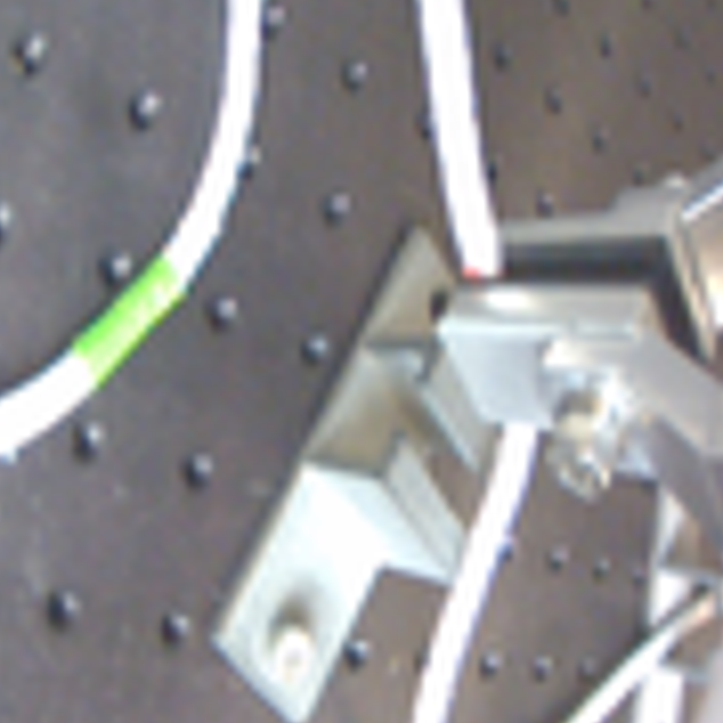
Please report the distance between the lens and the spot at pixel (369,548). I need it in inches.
around 7.6 inches
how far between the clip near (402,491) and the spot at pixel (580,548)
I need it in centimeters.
around 11.1 centimeters
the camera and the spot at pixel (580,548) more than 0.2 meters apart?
yes
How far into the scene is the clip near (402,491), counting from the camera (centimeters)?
around 16.7 centimeters
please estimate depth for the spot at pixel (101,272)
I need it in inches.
around 6.2 inches
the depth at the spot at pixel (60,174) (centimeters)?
around 14.9 centimeters
